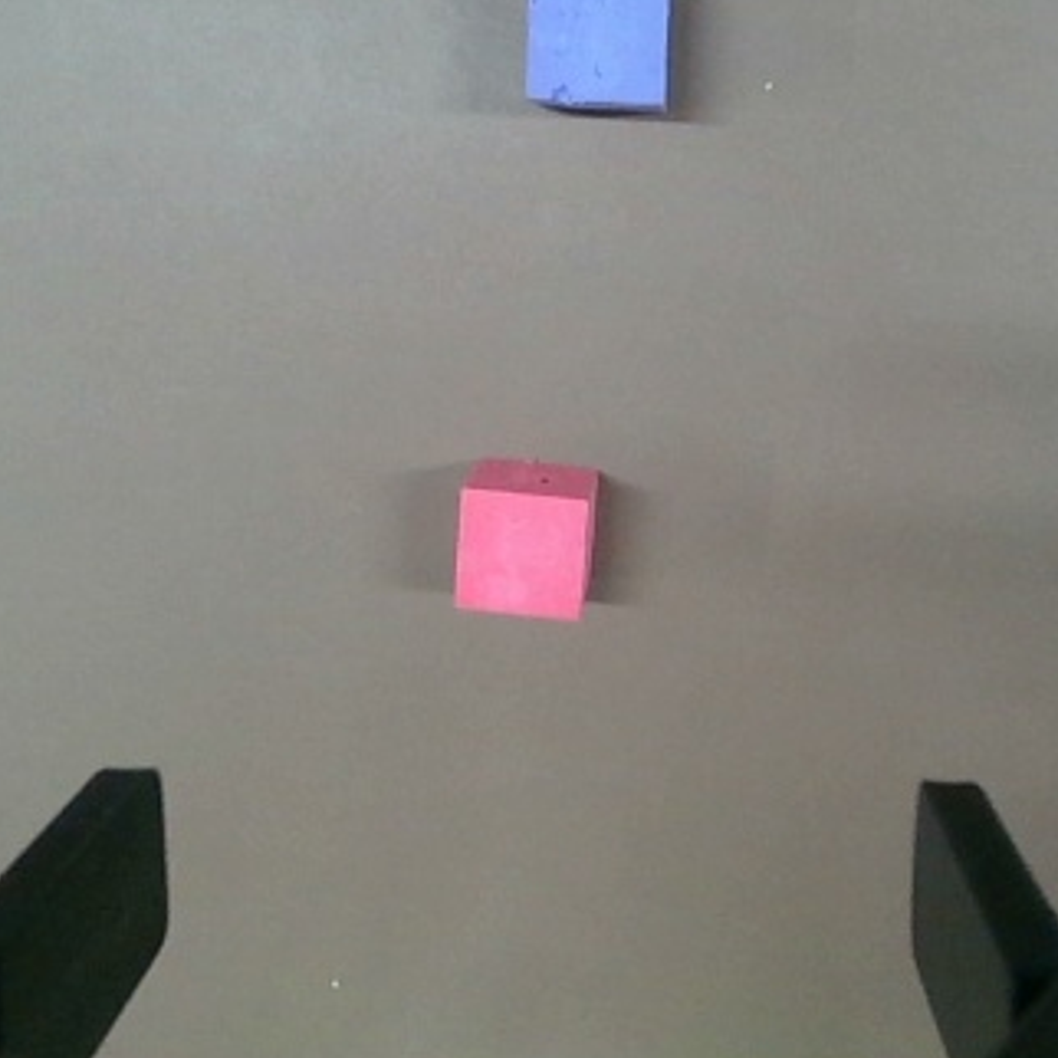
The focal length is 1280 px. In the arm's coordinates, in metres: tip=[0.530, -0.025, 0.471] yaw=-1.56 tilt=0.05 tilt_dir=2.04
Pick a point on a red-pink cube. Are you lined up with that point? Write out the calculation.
Red-pink cube: at (527, 514)
Spot straight below the gripper: (645, 390)
Error right in the image ~ -0.054 m
Error up in the image ~ -0.050 m
Image right, in the arm's axes = (cos(yaw), sin(yaw)) = (cos(-1.56), sin(-1.56)) = (0.011, -1.000)
Image up, in the arm's axes = (-sin(yaw), cos(yaw)) = (1.000, 0.011)
Move = error right * image right + error up * image up = -0.054 * (0.011, -1.000) + (-0.050) * (1.000, 0.011) = (-0.051, 0.053) m
Goal = tip + move = (0.530, -0.025) + (-0.051, 0.053) = (0.479, 0.028) m
Length of the move = sqrt((-0.051)**2 + 0.053**2) = 0.074 m
Lined up (within 0.02 m)? 0.074 >= 0.02, so no
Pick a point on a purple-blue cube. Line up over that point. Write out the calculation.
Purple-blue cube: at (599, 14)
Spot straight below the gripper: (645, 390)
Error right in the image ~ -0.015 m
Error up in the image ~ 0.173 m
Image right, in the arm's axes = (cos(yaw), sin(yaw)) = (cos(-1.56), sin(-1.56)) = (0.011, -1.000)
Image up, in the arm's axes = (-sin(yaw), cos(yaw)) = (1.000, 0.011)
Move = error right * image right + error up * image up = -0.015 * (0.011, -1.000) + 0.173 * (1.000, 0.011) = (0.173, 0.017) m
Goal = tip + move = (0.530, -0.025) + (0.173, 0.017) = (0.703, -0.008) m
Length of the move = sqrt(0.173**2 + 0.017**2) = 0.174 m
Lined up already (within 0.02 m)? 0.174 >= 0.02, so no
